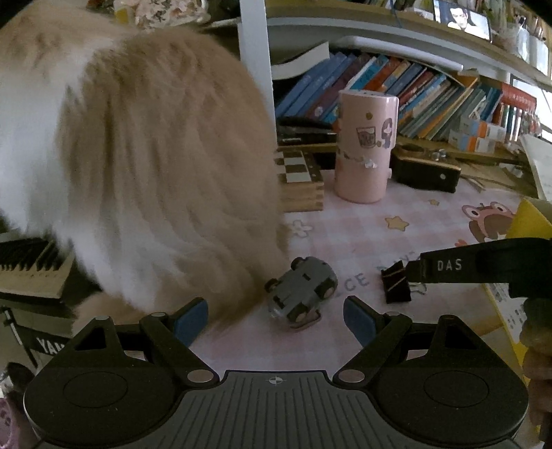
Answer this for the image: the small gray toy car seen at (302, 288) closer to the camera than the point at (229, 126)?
nope
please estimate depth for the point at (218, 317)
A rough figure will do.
0.23 m
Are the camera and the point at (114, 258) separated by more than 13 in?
nope
